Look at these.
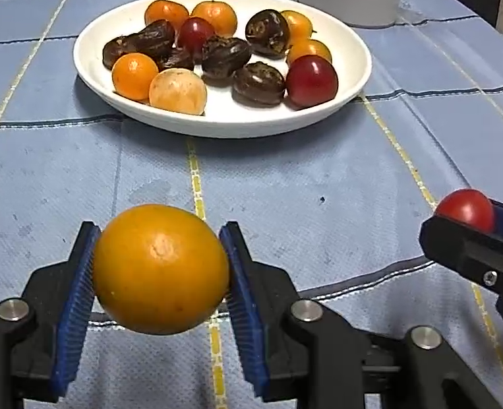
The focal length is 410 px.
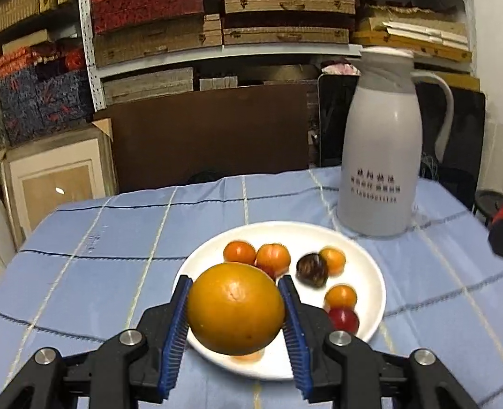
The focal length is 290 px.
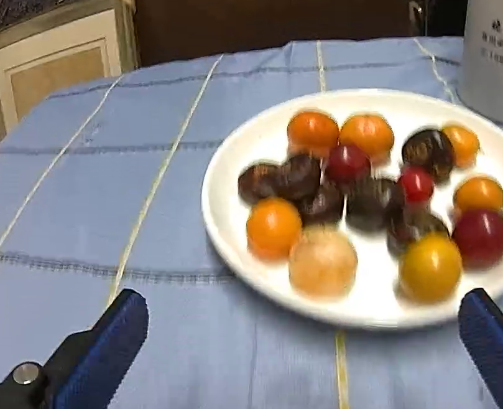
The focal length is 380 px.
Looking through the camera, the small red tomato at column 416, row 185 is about 25.0 cm away.
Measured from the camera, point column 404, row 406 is 17.1 cm away.
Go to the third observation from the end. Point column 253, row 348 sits 8.0 cm from the camera.
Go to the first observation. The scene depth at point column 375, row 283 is 21.6 cm.
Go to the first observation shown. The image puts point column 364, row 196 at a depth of 26.0 cm.
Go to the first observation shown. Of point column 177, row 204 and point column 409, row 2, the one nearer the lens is point column 177, row 204.
